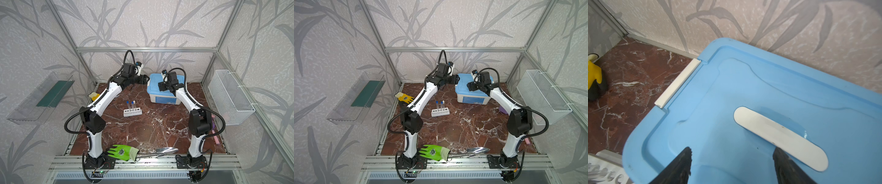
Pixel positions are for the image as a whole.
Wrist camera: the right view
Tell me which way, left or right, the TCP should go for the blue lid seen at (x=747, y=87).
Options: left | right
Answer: right
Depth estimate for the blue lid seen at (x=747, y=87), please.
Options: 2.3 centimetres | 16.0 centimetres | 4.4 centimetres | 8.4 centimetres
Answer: 16.0 centimetres
